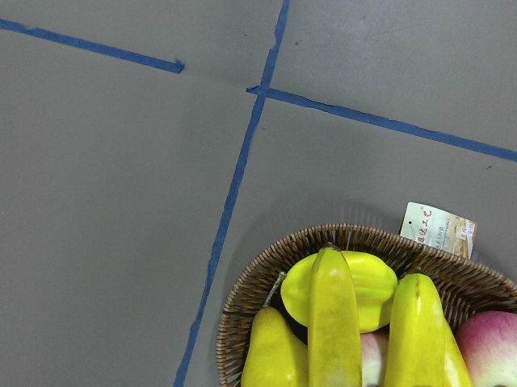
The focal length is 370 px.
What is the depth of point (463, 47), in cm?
38.2
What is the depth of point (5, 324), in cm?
39.8
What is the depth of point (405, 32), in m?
0.385
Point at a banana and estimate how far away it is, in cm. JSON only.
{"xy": [333, 330], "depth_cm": 27.3}
